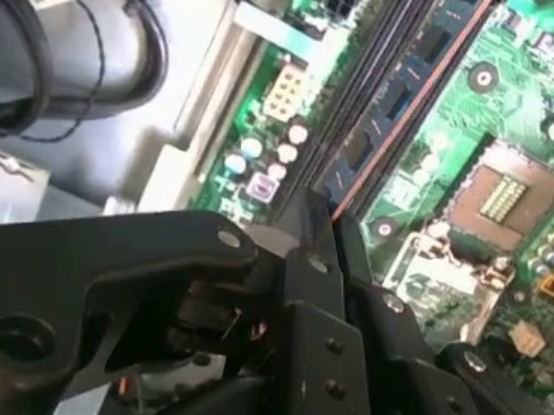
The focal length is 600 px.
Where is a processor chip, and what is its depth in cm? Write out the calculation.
Location: (508, 193)
Endpoints: (481, 238), (529, 160)
Size in the image = √((529 − 481)² + (238 − 160)²) = 92 px
Real size ≈ 3.9 cm
Distance = focal length × real size / size in the image = 600 × 3.9 / 92 = 25.4 cm
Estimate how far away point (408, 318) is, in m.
0.124
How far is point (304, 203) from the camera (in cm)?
15.3
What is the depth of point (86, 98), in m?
0.245
